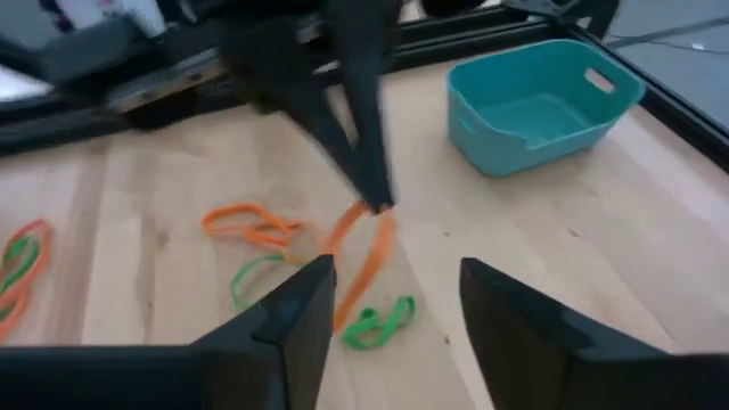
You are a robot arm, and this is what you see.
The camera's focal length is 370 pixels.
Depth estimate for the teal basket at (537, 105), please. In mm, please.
385

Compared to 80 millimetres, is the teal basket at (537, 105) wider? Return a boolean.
true

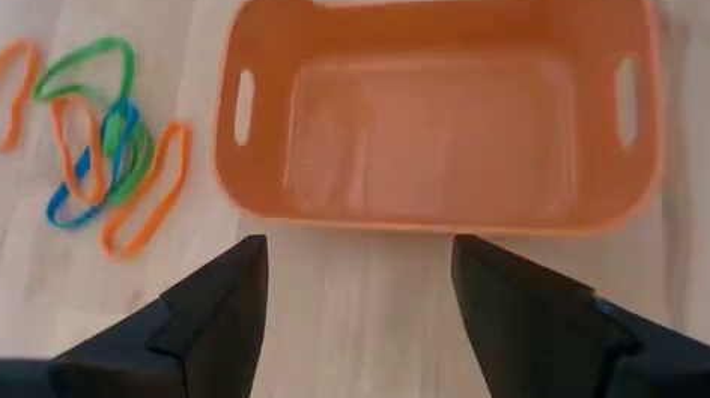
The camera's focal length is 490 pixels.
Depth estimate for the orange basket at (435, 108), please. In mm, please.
228

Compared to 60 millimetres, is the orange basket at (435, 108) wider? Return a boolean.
true

